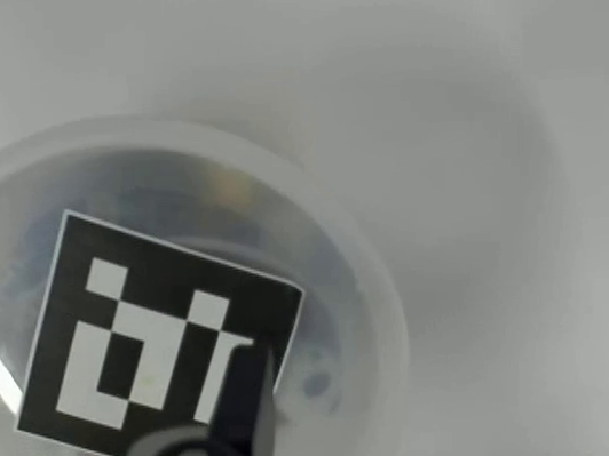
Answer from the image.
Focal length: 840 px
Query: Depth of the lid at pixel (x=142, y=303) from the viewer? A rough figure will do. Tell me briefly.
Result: 192mm or so.
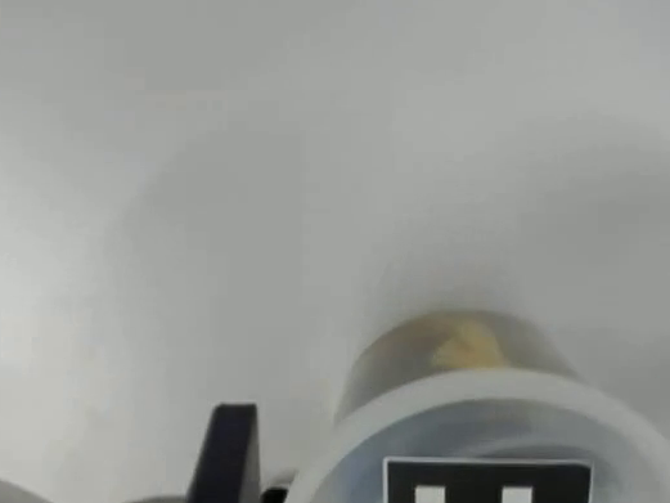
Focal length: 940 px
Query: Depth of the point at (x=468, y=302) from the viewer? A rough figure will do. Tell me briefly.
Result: 319mm or so.
